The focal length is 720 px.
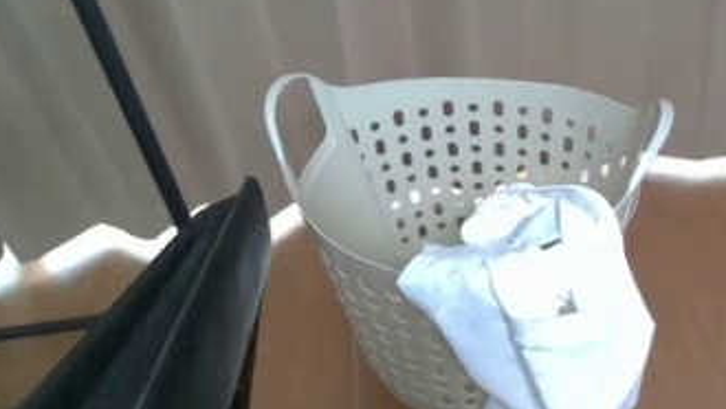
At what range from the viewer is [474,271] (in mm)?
662

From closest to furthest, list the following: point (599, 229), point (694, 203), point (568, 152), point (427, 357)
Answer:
point (599, 229), point (427, 357), point (568, 152), point (694, 203)

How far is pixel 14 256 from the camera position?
4.214 feet

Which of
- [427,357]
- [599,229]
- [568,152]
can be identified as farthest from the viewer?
[568,152]

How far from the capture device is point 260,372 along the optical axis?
3.449 ft

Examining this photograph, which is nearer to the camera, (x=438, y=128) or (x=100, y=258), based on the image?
(x=438, y=128)

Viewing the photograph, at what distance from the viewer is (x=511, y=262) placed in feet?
2.168

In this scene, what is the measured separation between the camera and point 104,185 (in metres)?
1.231

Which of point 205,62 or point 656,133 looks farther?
point 205,62

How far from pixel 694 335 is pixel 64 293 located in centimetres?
102.4

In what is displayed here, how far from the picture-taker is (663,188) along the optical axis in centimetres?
121.7

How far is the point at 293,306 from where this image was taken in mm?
1147

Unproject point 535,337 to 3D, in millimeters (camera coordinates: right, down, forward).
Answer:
(160, 123, 635)

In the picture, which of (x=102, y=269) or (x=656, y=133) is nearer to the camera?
(x=656, y=133)

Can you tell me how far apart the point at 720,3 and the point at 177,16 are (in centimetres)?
78.5

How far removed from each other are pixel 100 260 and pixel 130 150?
0.804ft

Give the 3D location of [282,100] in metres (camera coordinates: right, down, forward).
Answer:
(-0.093, -0.126, 0.894)

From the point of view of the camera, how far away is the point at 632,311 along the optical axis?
64.8cm

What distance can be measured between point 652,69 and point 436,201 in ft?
1.338

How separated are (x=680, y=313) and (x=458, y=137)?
16.53 inches

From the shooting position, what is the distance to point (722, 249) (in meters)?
1.074

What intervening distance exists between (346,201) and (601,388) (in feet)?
1.443

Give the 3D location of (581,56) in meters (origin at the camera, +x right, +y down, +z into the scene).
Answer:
(0.341, -0.232, 1.076)
